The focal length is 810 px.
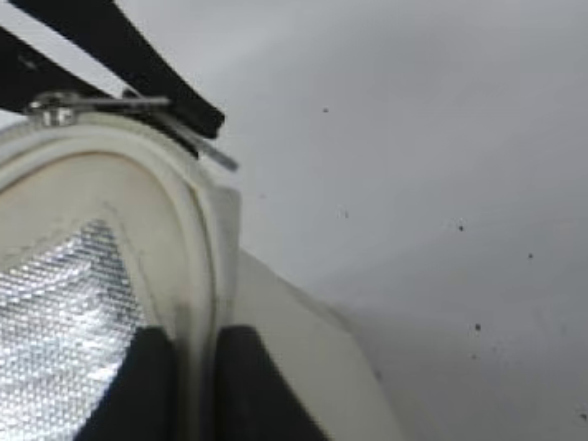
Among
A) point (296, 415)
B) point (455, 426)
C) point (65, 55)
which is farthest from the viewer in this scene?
point (65, 55)

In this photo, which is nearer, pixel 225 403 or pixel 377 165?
pixel 225 403

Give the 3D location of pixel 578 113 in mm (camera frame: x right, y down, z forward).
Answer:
(87, -33, 263)

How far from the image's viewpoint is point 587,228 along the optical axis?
0.253 m

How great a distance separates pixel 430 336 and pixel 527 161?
0.063 meters

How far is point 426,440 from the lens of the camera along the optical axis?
25.0 cm

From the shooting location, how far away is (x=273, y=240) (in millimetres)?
283

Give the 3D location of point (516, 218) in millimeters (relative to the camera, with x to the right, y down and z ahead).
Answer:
(68, 0, 260)

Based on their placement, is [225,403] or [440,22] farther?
[440,22]

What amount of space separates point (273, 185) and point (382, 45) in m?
0.062

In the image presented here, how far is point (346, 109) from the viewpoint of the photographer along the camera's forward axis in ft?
0.944

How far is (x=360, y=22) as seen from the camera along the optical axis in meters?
0.295

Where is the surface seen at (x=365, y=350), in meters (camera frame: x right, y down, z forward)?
(0.023, 0.042, 0.262)

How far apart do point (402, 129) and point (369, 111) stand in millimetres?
14

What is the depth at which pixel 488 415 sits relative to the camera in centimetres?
24.8

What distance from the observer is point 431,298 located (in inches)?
10.26

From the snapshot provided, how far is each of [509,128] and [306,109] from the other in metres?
0.069

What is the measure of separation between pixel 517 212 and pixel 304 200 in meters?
0.069

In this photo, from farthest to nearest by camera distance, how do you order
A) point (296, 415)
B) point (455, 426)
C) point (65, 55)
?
point (65, 55) > point (455, 426) > point (296, 415)

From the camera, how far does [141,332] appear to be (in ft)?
0.376

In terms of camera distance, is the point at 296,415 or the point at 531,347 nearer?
the point at 296,415

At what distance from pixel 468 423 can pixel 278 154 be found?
0.110 metres

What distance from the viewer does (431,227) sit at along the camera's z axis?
26.7 centimetres
